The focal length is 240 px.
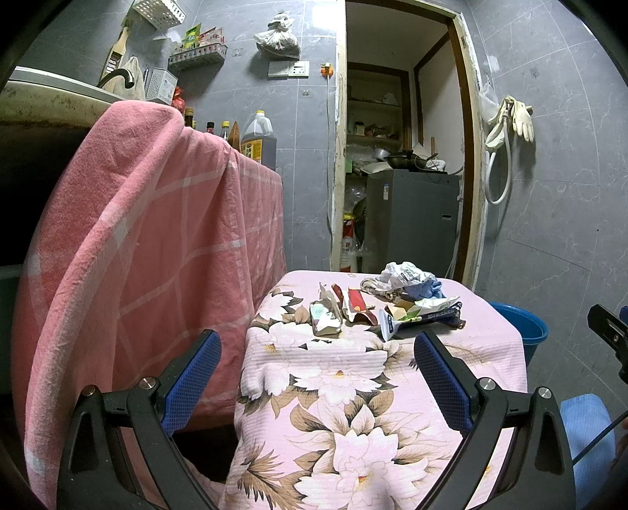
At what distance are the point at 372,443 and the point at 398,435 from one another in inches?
1.04

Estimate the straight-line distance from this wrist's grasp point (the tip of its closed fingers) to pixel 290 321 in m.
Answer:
0.226

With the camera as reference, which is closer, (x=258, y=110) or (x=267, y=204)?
(x=267, y=204)

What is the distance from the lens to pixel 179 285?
0.268 meters

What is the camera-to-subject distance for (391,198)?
51.94 inches

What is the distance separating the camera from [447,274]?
141.2 cm

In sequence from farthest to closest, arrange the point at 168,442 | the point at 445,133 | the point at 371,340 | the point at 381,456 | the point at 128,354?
1. the point at 445,133
2. the point at 371,340
3. the point at 128,354
4. the point at 381,456
5. the point at 168,442

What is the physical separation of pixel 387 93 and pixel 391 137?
0.504 metres

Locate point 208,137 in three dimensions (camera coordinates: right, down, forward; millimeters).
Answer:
(-118, -140, 222)

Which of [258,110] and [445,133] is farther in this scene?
[445,133]

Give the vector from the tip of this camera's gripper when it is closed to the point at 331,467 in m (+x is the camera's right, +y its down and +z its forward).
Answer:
(0.013, 0.125, 0.009)

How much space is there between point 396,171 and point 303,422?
1.356 meters

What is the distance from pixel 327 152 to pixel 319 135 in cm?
7.9

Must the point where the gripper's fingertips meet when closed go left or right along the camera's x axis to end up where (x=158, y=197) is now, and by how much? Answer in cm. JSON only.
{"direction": "left", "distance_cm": 13.9}

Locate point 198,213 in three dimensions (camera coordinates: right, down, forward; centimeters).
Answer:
(-13.4, -5.9, 25.0)

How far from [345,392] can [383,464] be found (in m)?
0.095

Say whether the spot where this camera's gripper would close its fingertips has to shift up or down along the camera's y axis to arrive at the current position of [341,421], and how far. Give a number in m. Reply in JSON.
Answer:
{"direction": "down", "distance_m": 0.111}

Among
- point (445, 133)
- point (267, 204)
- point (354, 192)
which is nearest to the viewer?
point (267, 204)

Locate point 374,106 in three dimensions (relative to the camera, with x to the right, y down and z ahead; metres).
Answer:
(0.582, -1.551, 1.935)

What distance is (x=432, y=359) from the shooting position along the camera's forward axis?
88 mm

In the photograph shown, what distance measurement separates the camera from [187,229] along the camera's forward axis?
0.766 feet

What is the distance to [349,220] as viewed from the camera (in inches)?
75.89

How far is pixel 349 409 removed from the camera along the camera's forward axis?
0.203 meters

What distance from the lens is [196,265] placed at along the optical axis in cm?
28.9

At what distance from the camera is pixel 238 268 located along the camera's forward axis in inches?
12.49

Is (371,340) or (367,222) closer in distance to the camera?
(371,340)

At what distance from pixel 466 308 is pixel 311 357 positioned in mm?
321
